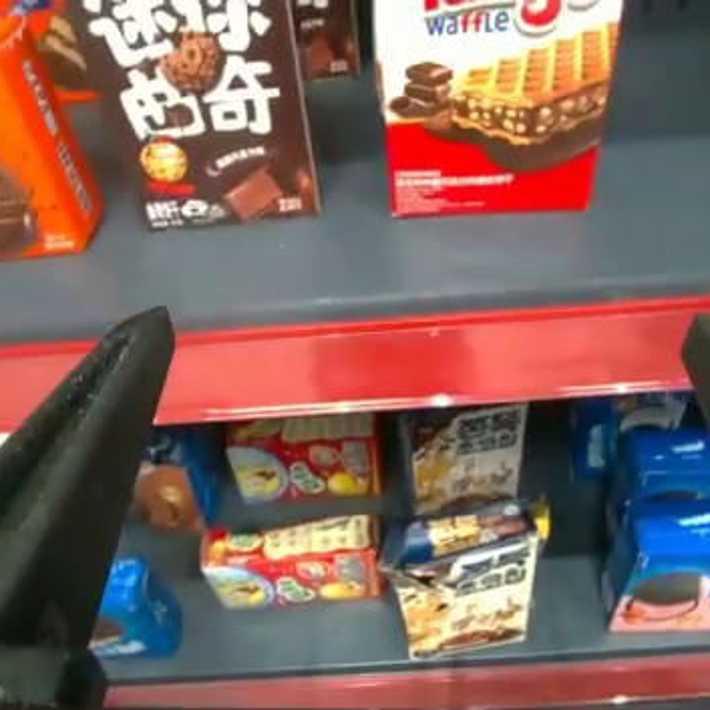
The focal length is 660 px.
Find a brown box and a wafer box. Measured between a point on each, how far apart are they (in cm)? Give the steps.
Brown box: at (196, 63), depth ≈ 26.9 cm
Wafer box: at (493, 69), depth ≈ 26.8 cm
Difference in the image plane ≈ 12.3 cm
Depth difference = 26.9 − 26.8 = 0.1 cm
Total distance = √(difference in the image plane² + depth difference²) = √(12.3² + 0.1²) = 12.3 cm
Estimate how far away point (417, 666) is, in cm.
53.7
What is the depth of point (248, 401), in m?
0.270
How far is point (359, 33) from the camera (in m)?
0.431
